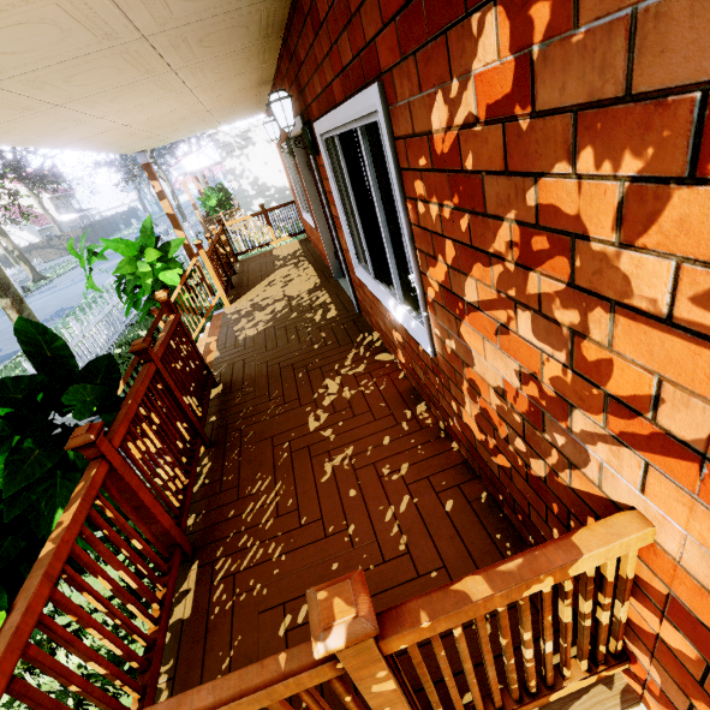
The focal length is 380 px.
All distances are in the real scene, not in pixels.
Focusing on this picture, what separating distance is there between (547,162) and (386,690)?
138 cm

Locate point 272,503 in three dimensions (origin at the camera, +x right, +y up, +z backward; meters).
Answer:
(-0.57, -1.03, -2.61)

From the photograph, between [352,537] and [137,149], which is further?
[137,149]

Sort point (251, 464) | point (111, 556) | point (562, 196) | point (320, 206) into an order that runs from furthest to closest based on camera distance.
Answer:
point (320, 206)
point (251, 464)
point (111, 556)
point (562, 196)

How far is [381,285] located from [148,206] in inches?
3210

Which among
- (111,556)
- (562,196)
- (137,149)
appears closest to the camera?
(562,196)

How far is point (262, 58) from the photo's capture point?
12.9 feet

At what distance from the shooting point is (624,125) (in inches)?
27.0

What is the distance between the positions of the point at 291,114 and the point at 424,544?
12.3ft

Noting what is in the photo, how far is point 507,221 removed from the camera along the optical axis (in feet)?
3.70

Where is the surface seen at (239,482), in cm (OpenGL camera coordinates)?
(-87, -97, -288)

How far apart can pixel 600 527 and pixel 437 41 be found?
144cm

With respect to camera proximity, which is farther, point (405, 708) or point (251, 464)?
point (251, 464)

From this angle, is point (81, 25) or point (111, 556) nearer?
point (111, 556)

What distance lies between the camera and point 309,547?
7.38 ft

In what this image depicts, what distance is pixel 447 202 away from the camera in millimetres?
1462

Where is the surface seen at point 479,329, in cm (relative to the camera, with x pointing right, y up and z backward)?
(51, 10, -158)

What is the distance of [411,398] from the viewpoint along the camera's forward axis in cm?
318

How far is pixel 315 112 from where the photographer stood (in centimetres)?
327

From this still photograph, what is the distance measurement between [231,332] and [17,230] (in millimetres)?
56122

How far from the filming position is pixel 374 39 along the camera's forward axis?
159cm

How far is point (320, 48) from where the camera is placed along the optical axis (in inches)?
95.5

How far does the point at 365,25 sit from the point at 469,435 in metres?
2.04
